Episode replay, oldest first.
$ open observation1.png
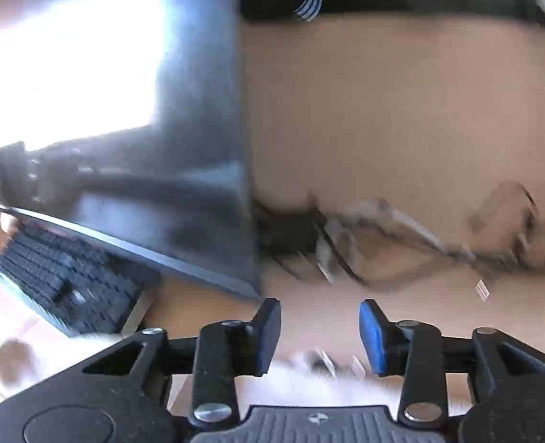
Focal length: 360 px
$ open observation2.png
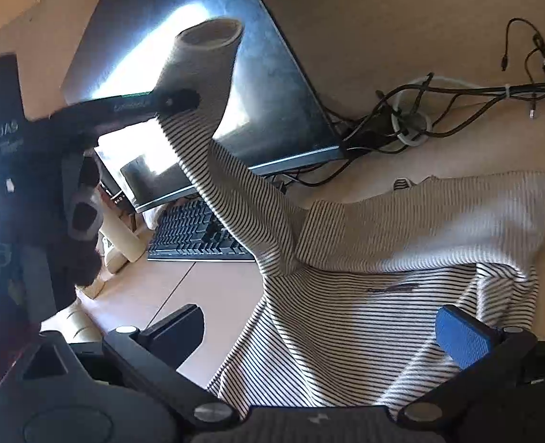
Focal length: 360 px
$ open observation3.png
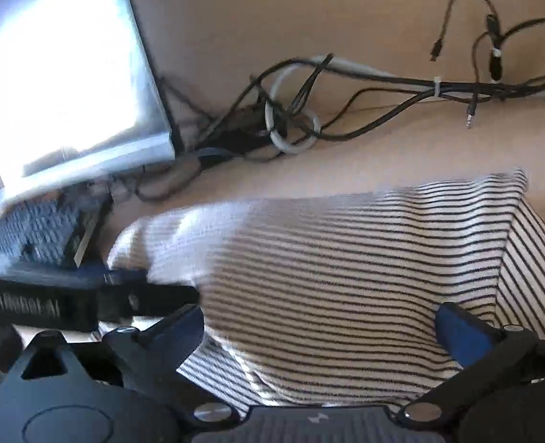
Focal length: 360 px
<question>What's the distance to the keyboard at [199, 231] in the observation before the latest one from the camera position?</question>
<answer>64.7 cm, roughly.</answer>
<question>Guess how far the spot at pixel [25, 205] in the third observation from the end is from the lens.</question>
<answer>Around 47.5 cm.</answer>
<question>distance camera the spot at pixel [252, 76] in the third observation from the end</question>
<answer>Maybe 43.0 cm.</answer>
